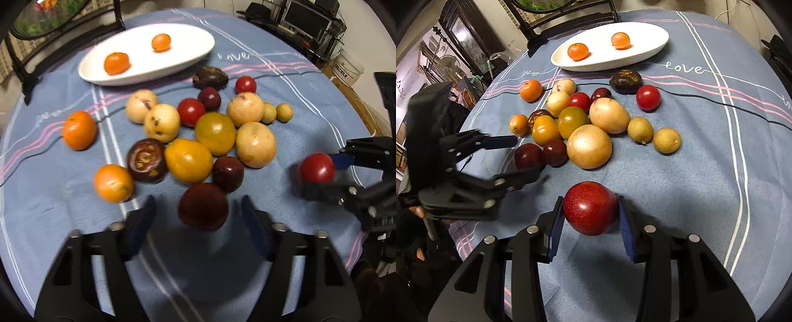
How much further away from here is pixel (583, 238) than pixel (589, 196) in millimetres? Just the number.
32
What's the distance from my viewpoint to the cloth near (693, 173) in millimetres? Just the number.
121
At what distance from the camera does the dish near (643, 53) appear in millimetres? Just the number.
175
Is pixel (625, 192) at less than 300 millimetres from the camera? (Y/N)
Y
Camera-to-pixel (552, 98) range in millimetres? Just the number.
193
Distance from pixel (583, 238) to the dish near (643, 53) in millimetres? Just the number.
252
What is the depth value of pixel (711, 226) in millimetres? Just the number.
94
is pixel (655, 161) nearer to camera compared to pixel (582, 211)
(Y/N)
N
